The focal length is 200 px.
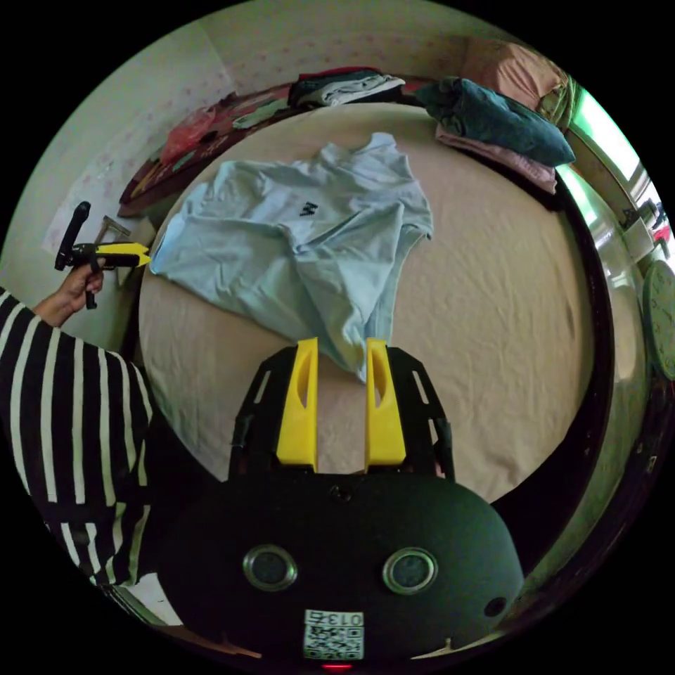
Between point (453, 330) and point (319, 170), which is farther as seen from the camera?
point (319, 170)

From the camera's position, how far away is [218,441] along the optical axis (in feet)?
0.69

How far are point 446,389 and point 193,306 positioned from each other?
1.162 feet

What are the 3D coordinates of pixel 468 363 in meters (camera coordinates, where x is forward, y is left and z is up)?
(0.181, -0.137, -0.021)

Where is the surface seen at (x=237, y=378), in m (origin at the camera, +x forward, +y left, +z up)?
(0.218, 0.125, -0.042)

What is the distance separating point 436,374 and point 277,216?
0.30 m

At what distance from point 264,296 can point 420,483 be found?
235 millimetres

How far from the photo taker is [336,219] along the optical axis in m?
0.23

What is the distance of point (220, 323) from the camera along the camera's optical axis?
0.23 meters

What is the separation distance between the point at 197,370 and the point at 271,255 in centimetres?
18.7

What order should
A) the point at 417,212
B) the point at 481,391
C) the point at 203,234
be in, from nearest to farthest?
the point at 481,391 → the point at 417,212 → the point at 203,234

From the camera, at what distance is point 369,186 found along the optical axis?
0.735 feet

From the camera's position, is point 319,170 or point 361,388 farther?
point 319,170

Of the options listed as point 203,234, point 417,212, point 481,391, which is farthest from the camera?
point 203,234

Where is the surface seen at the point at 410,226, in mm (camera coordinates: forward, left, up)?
(203, -86, 141)

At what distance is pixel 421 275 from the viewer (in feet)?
0.67

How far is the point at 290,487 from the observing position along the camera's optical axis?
4.6 centimetres

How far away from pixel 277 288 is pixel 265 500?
219 millimetres

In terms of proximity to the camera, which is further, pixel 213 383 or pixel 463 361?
pixel 213 383

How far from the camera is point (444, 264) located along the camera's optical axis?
7.99 inches

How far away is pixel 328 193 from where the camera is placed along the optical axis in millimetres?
239

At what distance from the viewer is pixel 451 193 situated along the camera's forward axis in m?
0.22

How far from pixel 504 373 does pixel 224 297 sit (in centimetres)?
36.0
